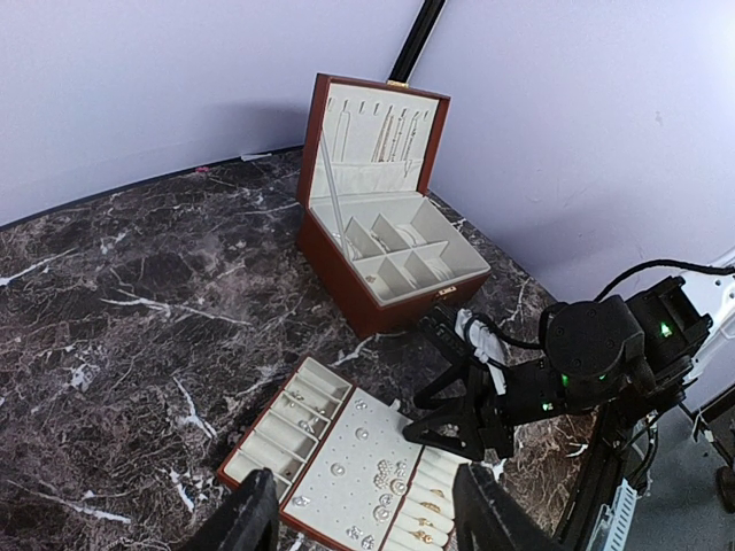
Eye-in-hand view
[request] Depth-wise, how much farther is the point at (454, 202) than the point at (608, 202)? Give it in cm. Leave out the unit.
[reply] 22.5
[request] Depth-wise, how much farther is the point at (190, 419) than the point at (608, 316)? Give it in cm. Leave out the unit.
[reply] 8.6
[request] Depth-wise, how much farther is the point at (331, 344) than the point at (23, 388)? Give it in cm. Leave out the unit.
[reply] 17.9
